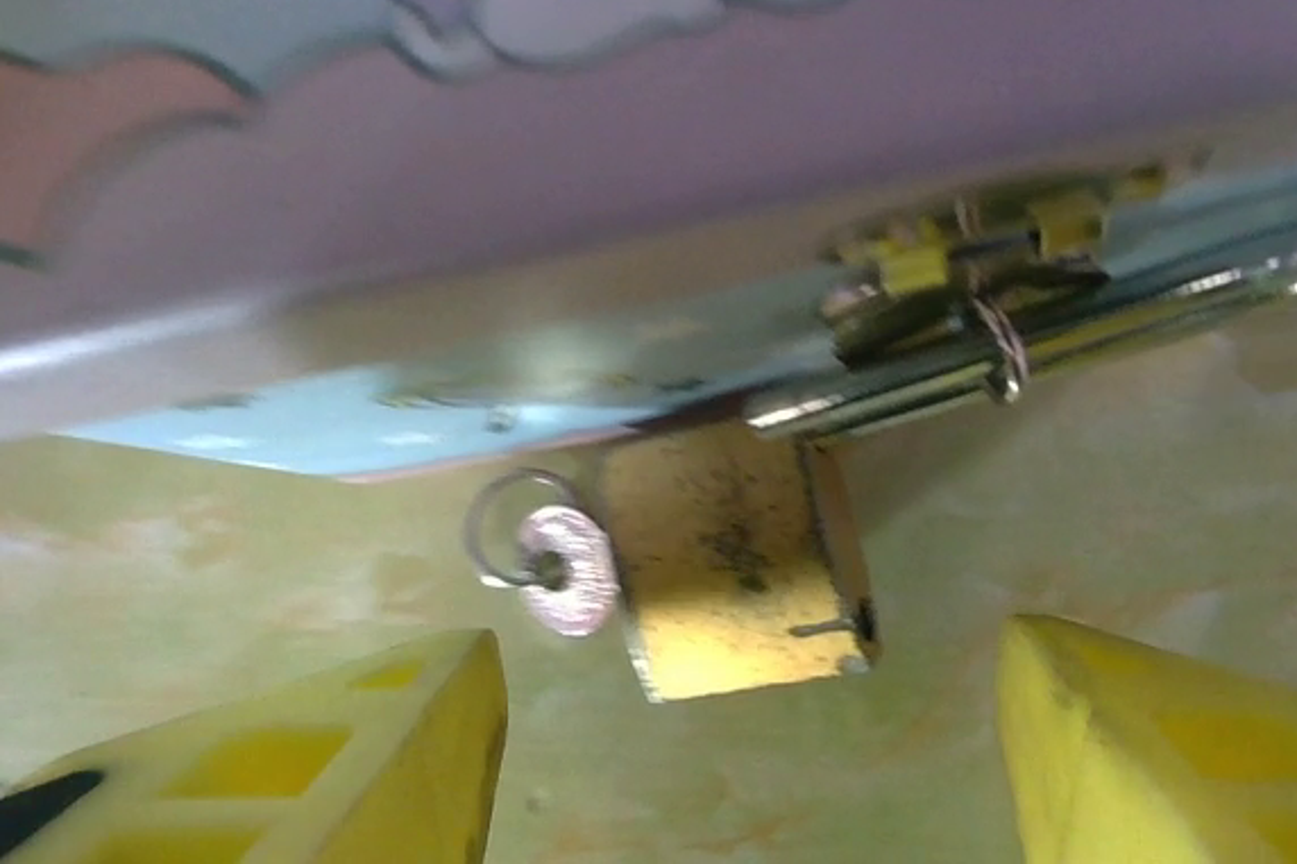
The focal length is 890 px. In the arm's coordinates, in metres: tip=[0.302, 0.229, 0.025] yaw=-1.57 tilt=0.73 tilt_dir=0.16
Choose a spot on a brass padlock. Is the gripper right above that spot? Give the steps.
Brass padlock: at (738, 558)
Spot straight below the gripper: (748, 667)
Offset right in the picture ≈ -0.001 m
Offset up in the picture ≈ 0.011 m
Picture right, in the arm's axes = (cos(yaw), sin(yaw)) = (cos(-1.57), sin(-1.57)) = (0.001, -1.000)
Picture up, in the arm's axes = (-sin(yaw), cos(yaw)) = (1.000, 0.001)
Move = offset right × picture right + offset up × picture up = -0.001 × (0.001, -1.000) + 0.011 × (1.000, 0.001) = (0.011, 0.001) m
Goal = tip + move = (0.302, 0.229) + (0.011, 0.001) = (0.313, 0.230) m
Distance to move = √(0.011² + 0.001²) = 0.011 m
Lined up (within 0.02 m)? 0.011 < 0.02, so yes
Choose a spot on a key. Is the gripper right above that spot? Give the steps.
Key: at (568, 570)
Spot straight below the gripper: (748, 667)
Offset right in the picture ≈ -0.025 m
Offset up in the picture ≈ 0.011 m
Picture right, in the arm's axes = (cos(yaw), sin(yaw)) = (cos(-1.57), sin(-1.57)) = (0.001, -1.000)
Picture up, in the arm's axes = (-sin(yaw), cos(yaw)) = (1.000, 0.001)
Move = offset right × picture right + offset up × picture up = -0.025 × (0.001, -1.000) + 0.011 × (1.000, 0.001) = (0.011, 0.025) m
Goal = tip + move = (0.302, 0.229) + (0.011, 0.025) = (0.313, 0.254) m
Distance to move = √(0.011² + 0.025²) = 0.027 m
Lined up (within 0.02 m)? 0.027 ≥ 0.02, so no
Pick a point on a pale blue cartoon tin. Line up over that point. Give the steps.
Pale blue cartoon tin: at (681, 114)
Spot straight below the gripper: (748, 667)
Offset right in the picture ≈ 0.005 m (measured parallel to the ground, though from here the point appears left of the landing spot)
Offset up in the picture ≈ 0.032 m
Picture right, in the arm's axes = (cos(yaw), sin(yaw)) = (cos(-1.57), sin(-1.57)) = (0.001, -1.000)
Picture up, in the arm's axes = (-sin(yaw), cos(yaw)) = (1.000, 0.001)
Move = offset right × picture right + offset up × picture up = 0.005 × (0.001, -1.000) + 0.032 × (1.000, 0.001) = (0.032, -0.005) m
Goal = tip + move = (0.302, 0.229) + (0.032, -0.005) = (0.334, 0.224) m
Distance to move = √(0.032² + (-0.005)²) = 0.032 m
Lined up already (within 0.02 m)? 0.032 ≥ 0.02, so no
